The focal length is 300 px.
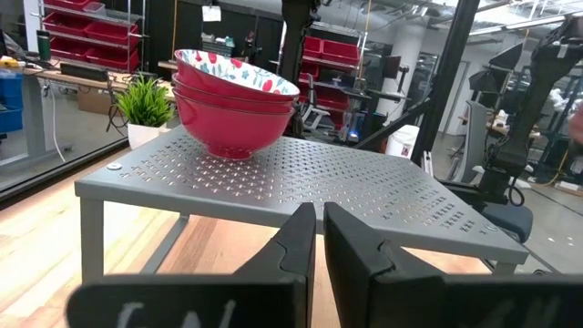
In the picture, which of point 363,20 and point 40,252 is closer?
point 40,252

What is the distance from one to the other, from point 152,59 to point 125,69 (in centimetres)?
37.5

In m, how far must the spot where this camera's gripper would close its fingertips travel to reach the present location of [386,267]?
0.049

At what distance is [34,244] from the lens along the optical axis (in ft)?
1.119

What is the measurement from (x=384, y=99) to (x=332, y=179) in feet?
11.438

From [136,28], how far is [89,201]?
412.7cm

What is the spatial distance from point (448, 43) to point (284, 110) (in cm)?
61.4

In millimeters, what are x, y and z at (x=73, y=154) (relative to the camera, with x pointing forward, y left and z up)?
(2531, 1914, 110)

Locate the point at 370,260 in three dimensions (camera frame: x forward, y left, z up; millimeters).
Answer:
(65, -17, -21)

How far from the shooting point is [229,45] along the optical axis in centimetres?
352.7

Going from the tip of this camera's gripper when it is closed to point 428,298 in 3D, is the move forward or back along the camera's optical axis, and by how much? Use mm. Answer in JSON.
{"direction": "back", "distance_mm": 69}

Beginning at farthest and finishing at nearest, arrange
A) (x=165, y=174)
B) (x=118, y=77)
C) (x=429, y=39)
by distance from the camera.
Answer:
(x=429, y=39), (x=118, y=77), (x=165, y=174)

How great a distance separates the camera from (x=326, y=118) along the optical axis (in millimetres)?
3572

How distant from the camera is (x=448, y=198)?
0.943 feet

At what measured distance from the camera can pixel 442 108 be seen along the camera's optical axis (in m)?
0.726

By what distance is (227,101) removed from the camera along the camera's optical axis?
23.3cm

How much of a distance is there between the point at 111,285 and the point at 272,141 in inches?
9.76

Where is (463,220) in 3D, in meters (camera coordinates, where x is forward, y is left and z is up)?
(0.240, -0.139, -0.044)

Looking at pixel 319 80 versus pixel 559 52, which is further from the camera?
pixel 319 80

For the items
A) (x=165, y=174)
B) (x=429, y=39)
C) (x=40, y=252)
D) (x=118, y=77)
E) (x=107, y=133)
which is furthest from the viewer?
(x=429, y=39)

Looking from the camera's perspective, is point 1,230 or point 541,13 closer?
point 1,230

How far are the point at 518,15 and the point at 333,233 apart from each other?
521.7cm

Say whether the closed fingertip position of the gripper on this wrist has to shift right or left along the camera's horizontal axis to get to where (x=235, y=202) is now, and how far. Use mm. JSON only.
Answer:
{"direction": "left", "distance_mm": 50}

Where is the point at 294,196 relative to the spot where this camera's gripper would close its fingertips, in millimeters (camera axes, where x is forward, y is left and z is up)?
(121, 10, -4)

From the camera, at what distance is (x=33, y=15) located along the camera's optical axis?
347.6 centimetres

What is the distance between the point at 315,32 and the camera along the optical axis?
11.869 ft

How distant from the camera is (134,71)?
3618 millimetres
